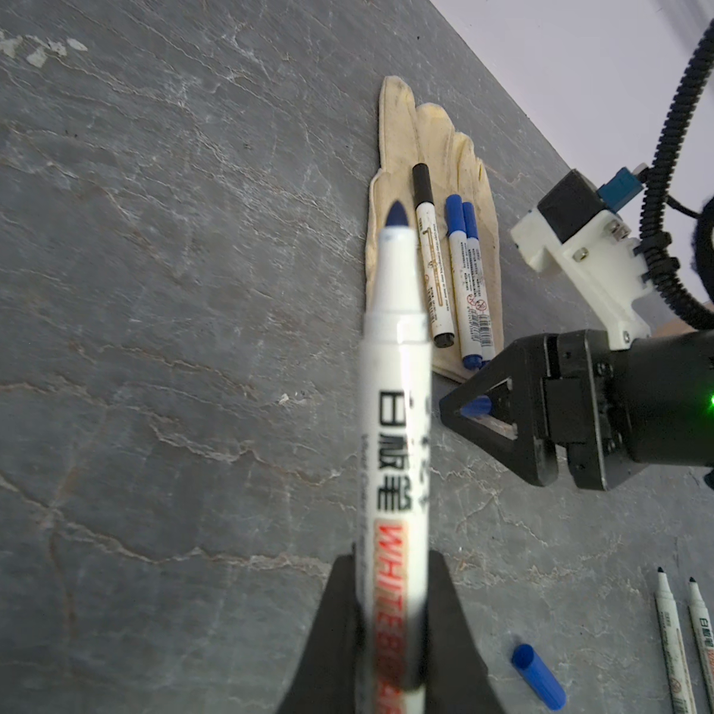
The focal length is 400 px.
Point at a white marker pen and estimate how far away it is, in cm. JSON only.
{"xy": [437, 293], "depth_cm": 27.8}
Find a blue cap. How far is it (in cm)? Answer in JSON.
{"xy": [528, 663], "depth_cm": 23.4}
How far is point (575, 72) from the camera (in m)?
0.512
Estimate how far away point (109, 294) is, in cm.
16.9
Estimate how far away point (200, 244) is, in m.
0.201
